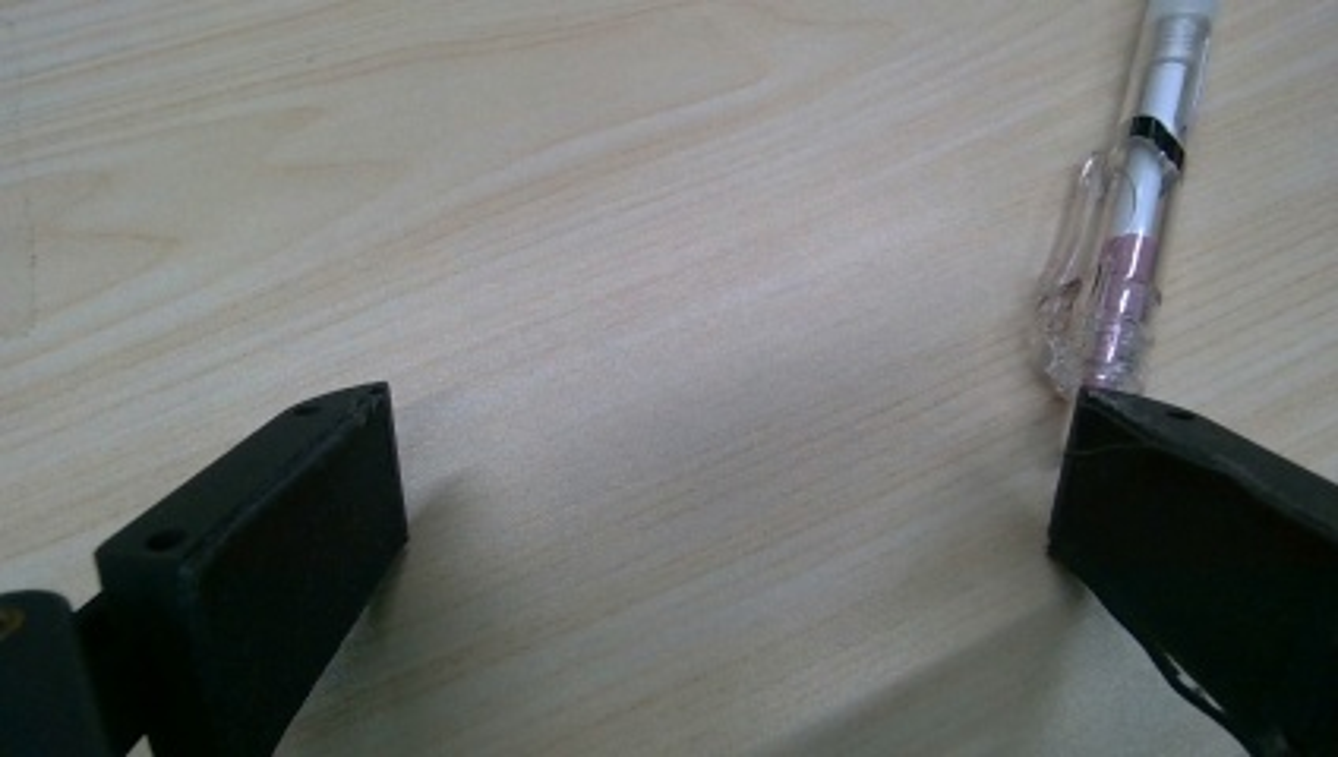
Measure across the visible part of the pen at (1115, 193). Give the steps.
Physical size ≈ 1.5 cm
Edges: (1075, 184), (1167, 206)
Apparent size = sqrt((1167 - 1075)^2 + (206 - 184)^2) = 95 px
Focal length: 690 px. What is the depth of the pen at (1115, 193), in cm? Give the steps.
Depth = focal length * physical size / apparent size = 690 * 1.5 / 95 = 10.9 cm
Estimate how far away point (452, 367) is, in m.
0.11
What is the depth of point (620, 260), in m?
0.12
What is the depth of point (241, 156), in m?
0.13
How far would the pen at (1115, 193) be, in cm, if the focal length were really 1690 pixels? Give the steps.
Depth = focal length * physical size / apparent size = 1690 * 1.5 / 95 = 26.7 cm
